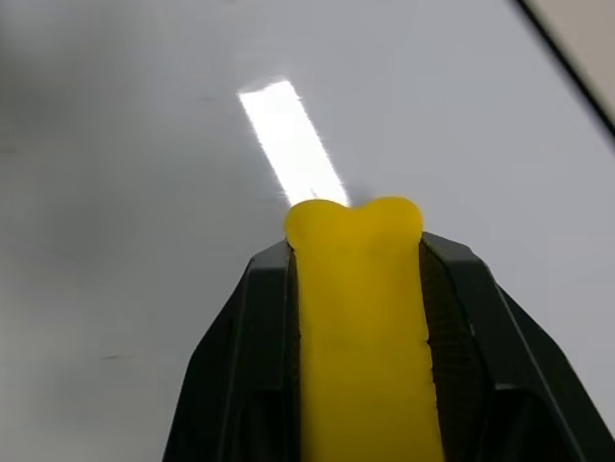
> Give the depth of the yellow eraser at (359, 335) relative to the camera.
I'd say 8.3 cm.
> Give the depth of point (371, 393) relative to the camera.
I'd say 7.8 cm.
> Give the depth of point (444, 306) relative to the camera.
I'd say 7.6 cm.
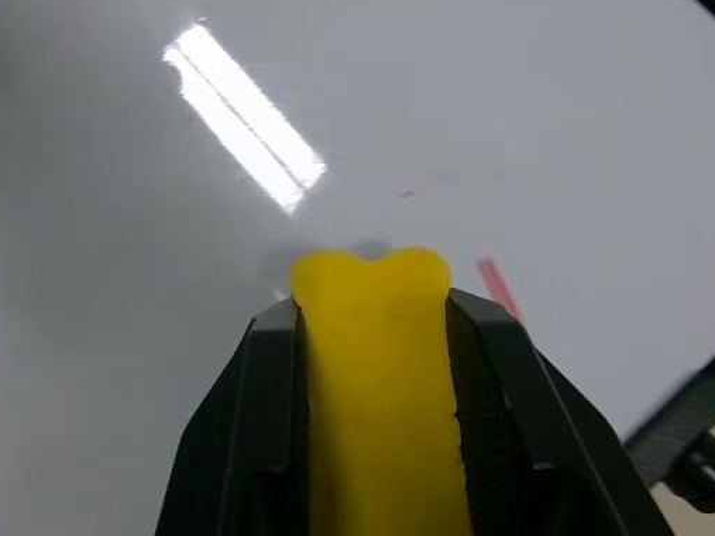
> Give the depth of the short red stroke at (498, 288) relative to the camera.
I'd say 12.3 cm.
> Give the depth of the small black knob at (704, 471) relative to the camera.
I'd say 11.9 cm.
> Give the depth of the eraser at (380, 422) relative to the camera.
I'd say 8.6 cm.
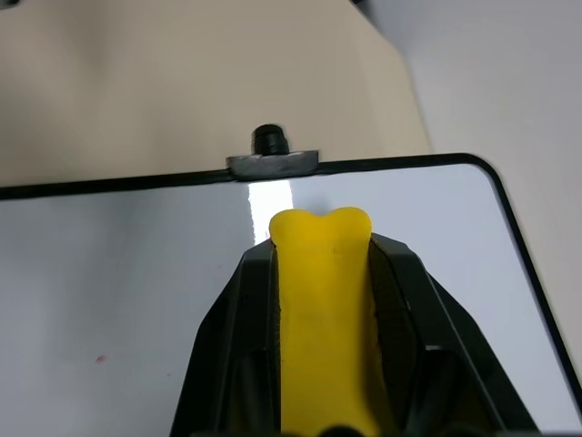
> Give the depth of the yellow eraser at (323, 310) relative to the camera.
I'd say 8.8 cm.
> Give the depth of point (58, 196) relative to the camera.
I'd say 11.1 cm.
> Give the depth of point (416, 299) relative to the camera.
I'd say 7.1 cm.
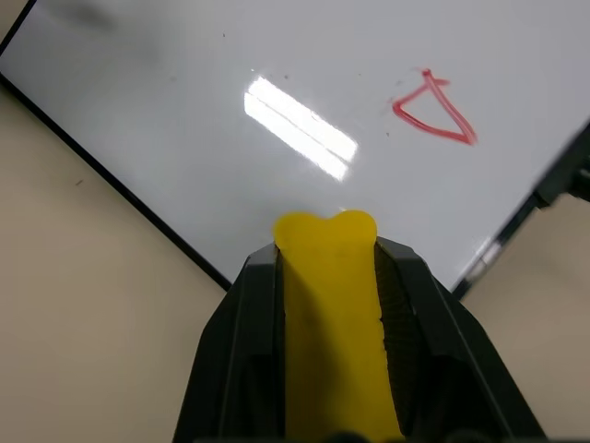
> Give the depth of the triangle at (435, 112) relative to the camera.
I'd say 15.6 cm.
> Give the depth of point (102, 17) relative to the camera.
I'd say 19.5 cm.
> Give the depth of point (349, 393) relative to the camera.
I'd say 8.0 cm.
